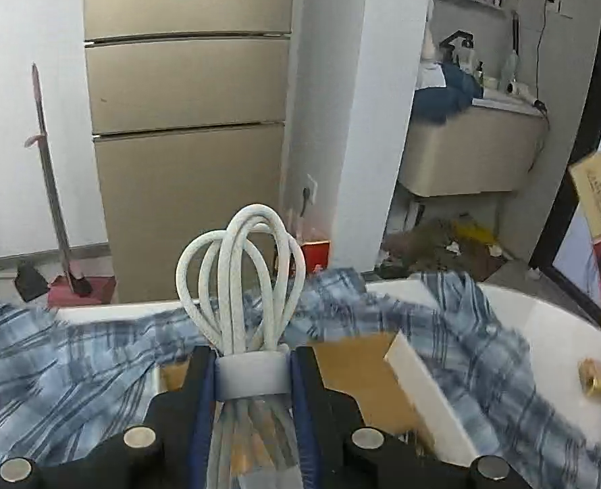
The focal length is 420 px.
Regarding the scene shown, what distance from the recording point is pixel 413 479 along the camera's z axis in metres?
0.064

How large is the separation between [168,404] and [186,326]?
34.6cm

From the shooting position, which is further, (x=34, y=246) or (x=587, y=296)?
(x=587, y=296)

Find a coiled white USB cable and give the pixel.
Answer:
[246,308]

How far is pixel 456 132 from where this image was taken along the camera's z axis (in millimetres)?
1435

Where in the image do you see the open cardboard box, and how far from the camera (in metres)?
(414,398), 0.375 metres

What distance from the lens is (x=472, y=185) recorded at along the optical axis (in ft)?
5.433

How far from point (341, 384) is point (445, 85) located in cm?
124.9

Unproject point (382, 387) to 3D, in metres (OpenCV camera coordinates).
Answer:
(0.084, 0.141, 0.392)

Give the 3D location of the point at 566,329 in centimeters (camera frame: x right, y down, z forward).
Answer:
(39.0, 11.8, 50.4)

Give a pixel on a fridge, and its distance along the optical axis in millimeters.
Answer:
[186,66], 932 millimeters

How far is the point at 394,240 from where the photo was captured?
205.4cm

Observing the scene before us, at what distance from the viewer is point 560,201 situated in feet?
5.936

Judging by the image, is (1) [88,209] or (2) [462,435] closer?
(2) [462,435]

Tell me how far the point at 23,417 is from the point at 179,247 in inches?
37.35

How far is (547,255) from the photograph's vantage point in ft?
6.338

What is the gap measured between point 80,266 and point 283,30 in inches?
48.57

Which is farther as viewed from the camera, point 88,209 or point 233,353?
point 88,209

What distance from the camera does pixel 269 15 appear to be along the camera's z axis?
36.79 inches

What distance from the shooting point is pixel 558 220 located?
1.840 meters
